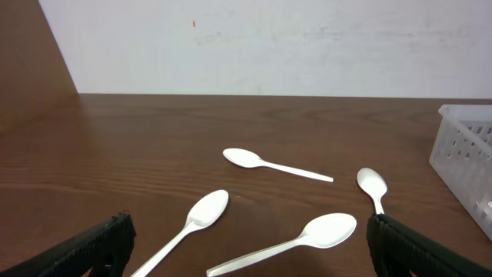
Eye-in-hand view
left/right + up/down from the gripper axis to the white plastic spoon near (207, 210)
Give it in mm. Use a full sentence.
In the gripper frame, pointing the fingers straight at the white plastic spoon near (207, 210) calls for a shift of 48 mm to the left and 140 mm down.

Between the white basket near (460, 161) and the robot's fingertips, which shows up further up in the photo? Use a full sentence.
In the photo, the white basket near (460, 161) appears further up.

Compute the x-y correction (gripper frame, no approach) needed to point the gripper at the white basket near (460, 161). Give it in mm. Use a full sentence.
The sideways and vertical offset from the gripper's axis to the white basket near (460, 161) is 261 mm to the right and 86 mm down.

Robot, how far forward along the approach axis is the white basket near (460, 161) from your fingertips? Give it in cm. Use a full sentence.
The along-axis distance from the fingertips to the white basket near (460, 161) works out to 19.1 cm.

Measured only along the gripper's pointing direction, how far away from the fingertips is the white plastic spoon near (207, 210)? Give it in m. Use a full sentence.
For the fingertips to be even with the white plastic spoon near (207, 210), the arm must advance 0.164 m.

